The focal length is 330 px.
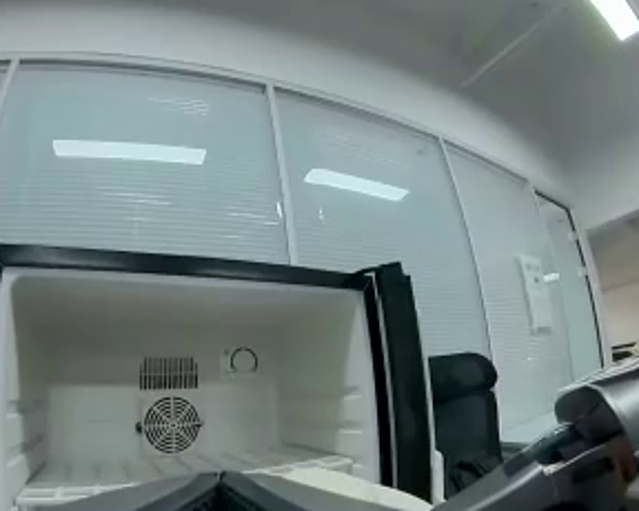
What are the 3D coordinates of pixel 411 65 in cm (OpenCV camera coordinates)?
(66.2, -127.9, 224.8)

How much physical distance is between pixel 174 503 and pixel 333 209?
4.266ft

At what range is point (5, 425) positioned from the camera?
0.493ft

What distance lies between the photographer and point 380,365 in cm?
35.7

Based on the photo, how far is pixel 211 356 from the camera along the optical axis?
449 millimetres

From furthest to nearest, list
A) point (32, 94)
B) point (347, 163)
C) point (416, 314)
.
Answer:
point (347, 163), point (32, 94), point (416, 314)

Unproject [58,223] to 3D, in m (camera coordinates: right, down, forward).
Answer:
(-0.731, -0.122, 0.776)

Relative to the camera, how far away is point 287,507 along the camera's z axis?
0.241 ft

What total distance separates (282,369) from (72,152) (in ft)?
3.210

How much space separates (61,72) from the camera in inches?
38.30

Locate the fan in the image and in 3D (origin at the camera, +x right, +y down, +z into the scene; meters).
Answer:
[167, 421], at (-0.192, 0.217, 0.370)

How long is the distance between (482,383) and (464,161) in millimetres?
1388

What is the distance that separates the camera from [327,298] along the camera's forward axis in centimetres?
37.4

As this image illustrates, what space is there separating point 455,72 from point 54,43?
2.692 m

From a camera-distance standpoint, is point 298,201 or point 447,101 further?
point 447,101

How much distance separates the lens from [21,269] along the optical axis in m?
0.191

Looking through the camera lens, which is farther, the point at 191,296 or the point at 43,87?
the point at 43,87

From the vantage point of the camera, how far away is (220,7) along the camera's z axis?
61.37 inches
